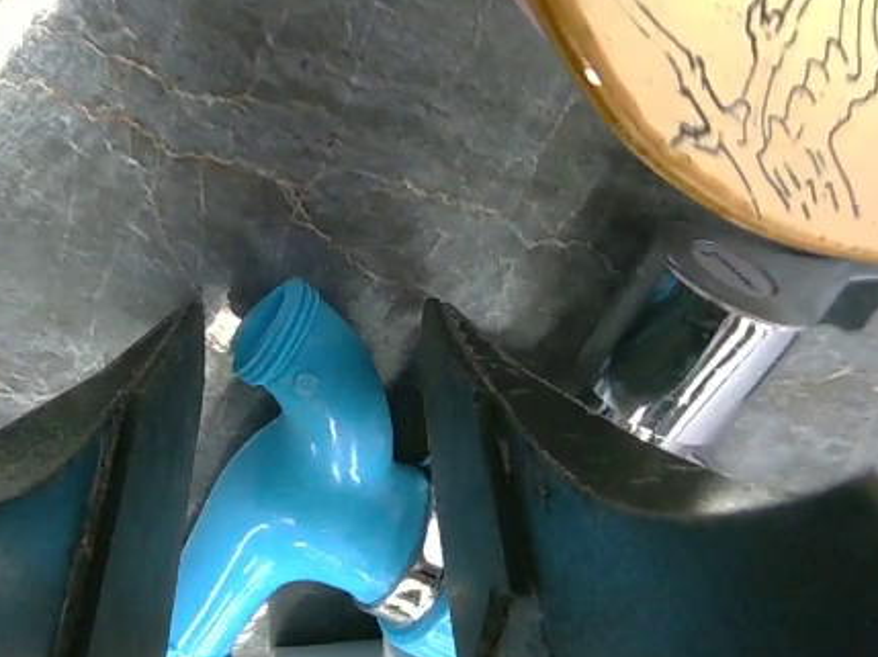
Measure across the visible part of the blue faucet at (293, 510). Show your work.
Physical span ≈ 4.0 cm
Edges: (214, 491), (421, 541)
Span in pixels = √((421 − 214)² + (541 − 491)²) = 213 px
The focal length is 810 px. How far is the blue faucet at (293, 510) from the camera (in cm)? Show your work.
Distance = focal length × physical span / span in pixels = 810 × 4.0 / 213 = 15.2 cm
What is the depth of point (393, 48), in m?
0.13
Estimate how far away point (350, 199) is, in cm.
14.4
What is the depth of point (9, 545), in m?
0.06
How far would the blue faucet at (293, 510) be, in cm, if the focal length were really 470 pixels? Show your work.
Distance = focal length × physical span / span in pixels = 470 × 4.0 / 213 = 8.8 cm
